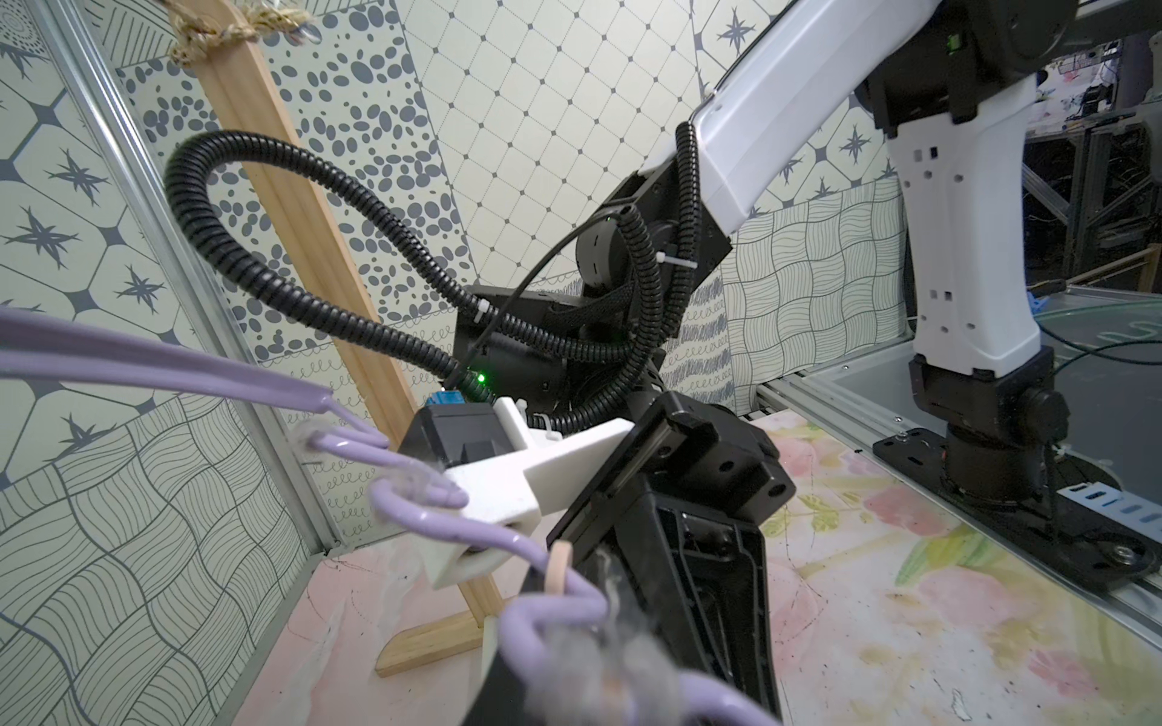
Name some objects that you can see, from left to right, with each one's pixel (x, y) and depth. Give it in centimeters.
- beige rope: [196, 36]; 17.3 cm
- wooden stand: [236, 80]; 18.5 cm

